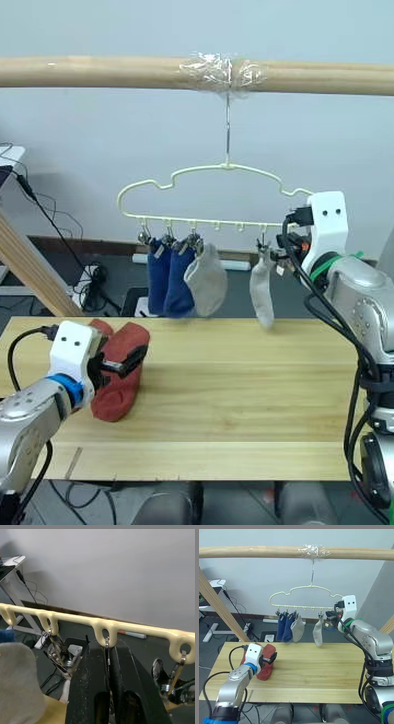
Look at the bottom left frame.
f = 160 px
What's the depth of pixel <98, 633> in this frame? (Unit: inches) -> 3.5
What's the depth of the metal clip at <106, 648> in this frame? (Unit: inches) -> 3.3
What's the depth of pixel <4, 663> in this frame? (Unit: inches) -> 7.0
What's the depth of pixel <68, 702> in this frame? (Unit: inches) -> 2.4
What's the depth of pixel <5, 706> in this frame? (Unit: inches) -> 7.7
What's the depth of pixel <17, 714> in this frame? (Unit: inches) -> 8.5
